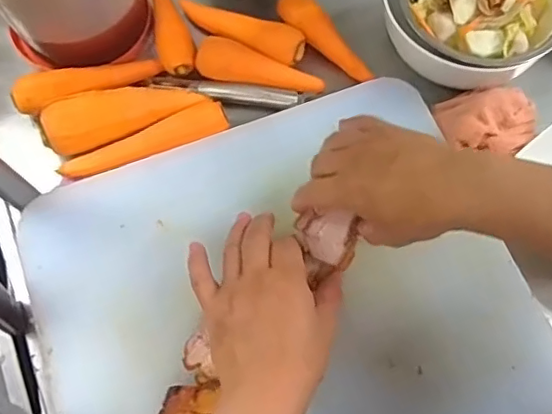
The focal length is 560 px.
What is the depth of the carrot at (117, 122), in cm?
52.7
